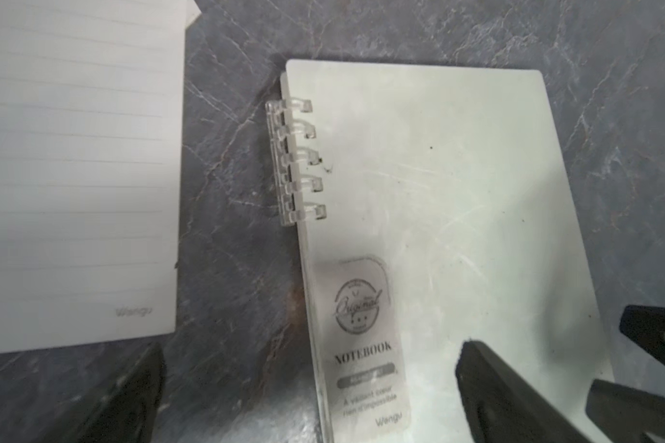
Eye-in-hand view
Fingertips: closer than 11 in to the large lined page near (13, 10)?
Yes
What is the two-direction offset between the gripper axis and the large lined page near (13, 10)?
3.8 in left and 3.4 in up
